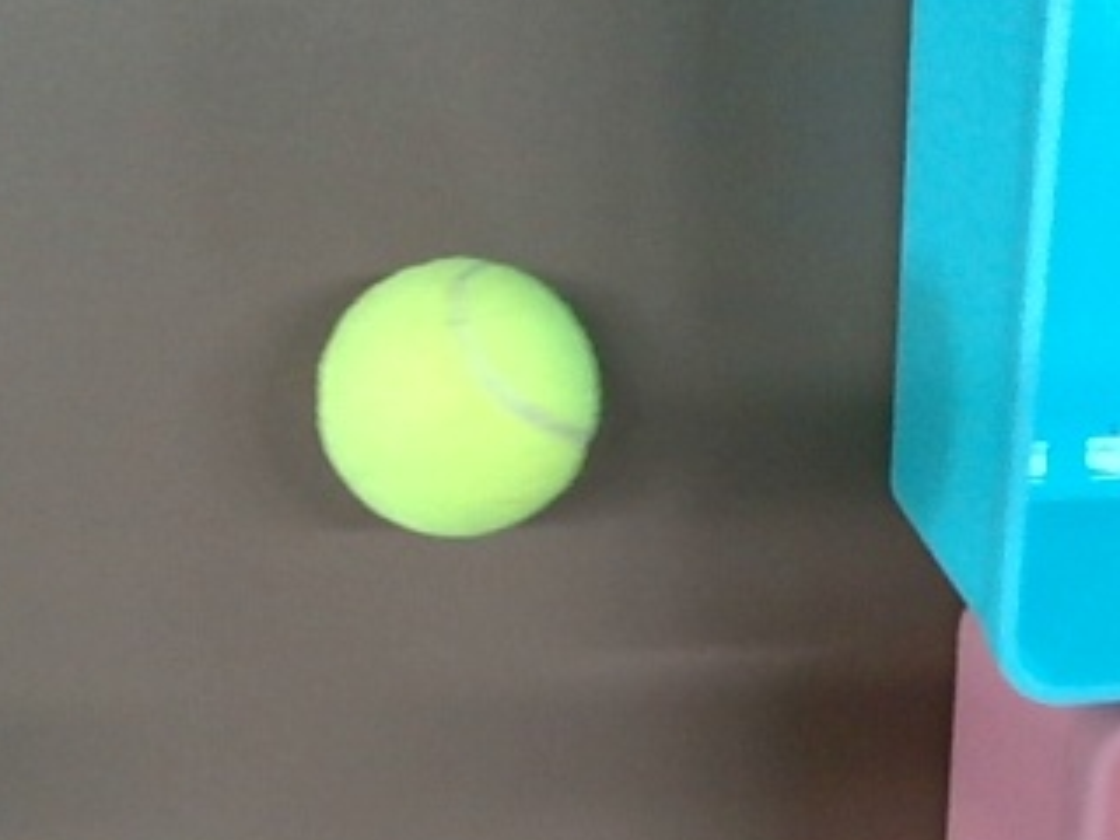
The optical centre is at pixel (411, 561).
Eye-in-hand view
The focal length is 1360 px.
What would the coordinates of the yellow-green tennis ball be in the camera's reference frame (x right, y down, z forward), in centimetres?
=> [1.1, -4.4, 30.6]
